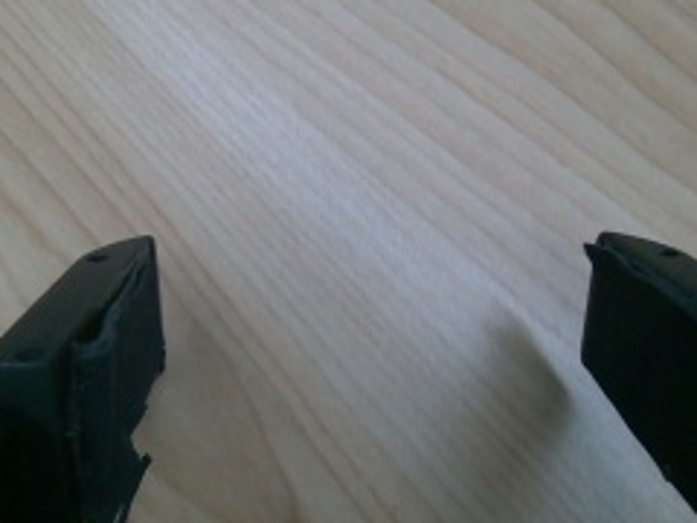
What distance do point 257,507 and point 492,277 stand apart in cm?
5.8

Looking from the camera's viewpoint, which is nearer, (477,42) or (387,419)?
(387,419)

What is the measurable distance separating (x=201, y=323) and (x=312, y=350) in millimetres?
20

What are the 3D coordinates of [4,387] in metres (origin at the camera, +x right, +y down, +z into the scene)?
(-0.034, 0.012, 0.060)

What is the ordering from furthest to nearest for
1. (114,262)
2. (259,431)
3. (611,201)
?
(611,201), (259,431), (114,262)

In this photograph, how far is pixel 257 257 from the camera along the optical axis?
0.11m

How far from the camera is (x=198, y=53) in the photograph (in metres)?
0.13

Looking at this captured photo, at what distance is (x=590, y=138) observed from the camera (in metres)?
0.13

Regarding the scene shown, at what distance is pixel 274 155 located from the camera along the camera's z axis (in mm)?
122

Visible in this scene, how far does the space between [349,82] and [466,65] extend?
1.03 inches

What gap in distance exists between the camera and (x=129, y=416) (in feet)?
0.24

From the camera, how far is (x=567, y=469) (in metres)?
0.11

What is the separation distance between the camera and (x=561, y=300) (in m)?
0.12

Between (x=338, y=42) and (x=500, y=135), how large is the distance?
0.04 meters

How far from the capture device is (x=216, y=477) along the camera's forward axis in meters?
0.10

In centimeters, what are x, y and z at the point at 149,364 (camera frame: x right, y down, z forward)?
(-2.8, 1.4, 8.7)

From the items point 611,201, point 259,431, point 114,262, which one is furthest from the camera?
point 611,201

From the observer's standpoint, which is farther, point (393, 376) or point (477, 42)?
point (477, 42)

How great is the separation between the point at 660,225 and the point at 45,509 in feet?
0.39

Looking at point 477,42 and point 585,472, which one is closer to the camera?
point 585,472

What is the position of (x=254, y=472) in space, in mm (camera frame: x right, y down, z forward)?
(-15, 33, 101)

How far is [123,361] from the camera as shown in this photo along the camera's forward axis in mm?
73

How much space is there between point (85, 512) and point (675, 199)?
0.12 m
